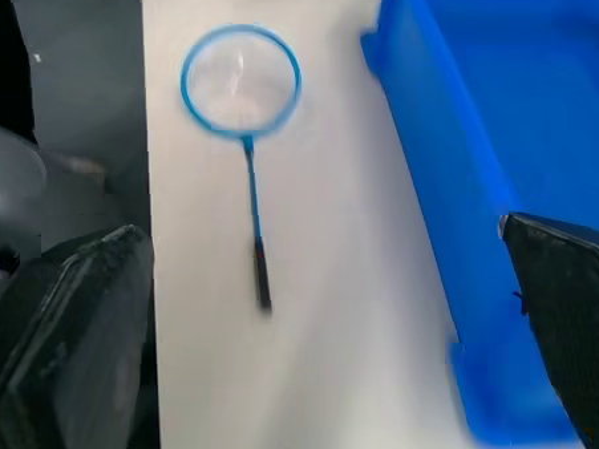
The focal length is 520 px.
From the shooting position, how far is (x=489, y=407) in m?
0.221

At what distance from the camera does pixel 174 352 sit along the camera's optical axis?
232 millimetres

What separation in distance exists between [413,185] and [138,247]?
22.3 cm

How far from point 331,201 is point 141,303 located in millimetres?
201

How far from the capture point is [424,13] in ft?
0.850

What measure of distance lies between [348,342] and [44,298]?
188 mm

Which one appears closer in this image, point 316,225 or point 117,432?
point 117,432

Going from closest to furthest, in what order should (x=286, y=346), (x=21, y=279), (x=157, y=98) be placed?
(x=21, y=279), (x=286, y=346), (x=157, y=98)

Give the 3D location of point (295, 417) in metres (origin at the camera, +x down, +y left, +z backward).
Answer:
(0.079, 0.002, -0.220)

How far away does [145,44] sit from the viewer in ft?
1.174

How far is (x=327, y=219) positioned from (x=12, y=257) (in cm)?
23.1

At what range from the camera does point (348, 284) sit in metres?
0.256

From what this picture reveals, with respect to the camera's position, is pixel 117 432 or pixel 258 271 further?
pixel 258 271

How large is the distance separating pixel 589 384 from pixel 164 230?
0.225m

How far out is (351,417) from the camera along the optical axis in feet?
0.724

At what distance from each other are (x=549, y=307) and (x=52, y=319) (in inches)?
2.87

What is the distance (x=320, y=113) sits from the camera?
1.067 feet

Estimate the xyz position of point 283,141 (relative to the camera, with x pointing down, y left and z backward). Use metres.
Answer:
(-0.050, 0.010, -0.310)

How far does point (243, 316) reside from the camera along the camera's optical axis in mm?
244

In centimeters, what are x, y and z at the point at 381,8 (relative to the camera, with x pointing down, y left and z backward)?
(-13.3, -5.1, -31.2)

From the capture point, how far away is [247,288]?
25.3cm

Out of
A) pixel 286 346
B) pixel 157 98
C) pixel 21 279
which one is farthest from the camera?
pixel 157 98

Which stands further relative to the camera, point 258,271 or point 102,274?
point 258,271
